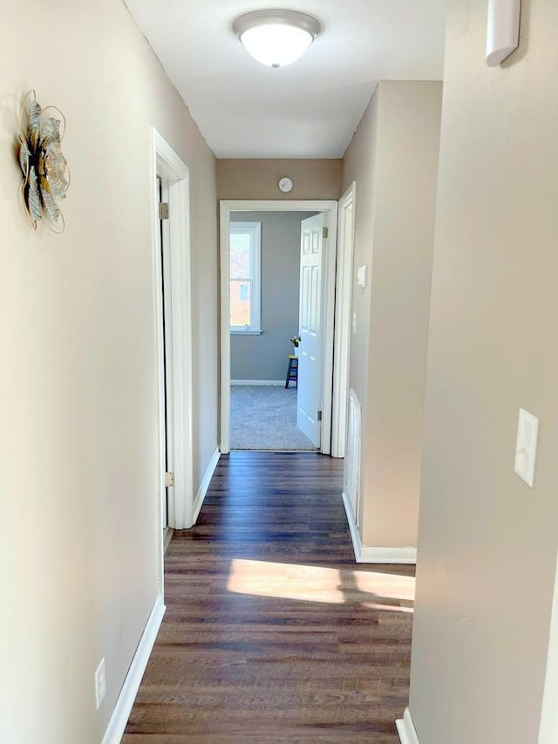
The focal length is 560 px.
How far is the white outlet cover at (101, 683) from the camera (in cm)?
167.0
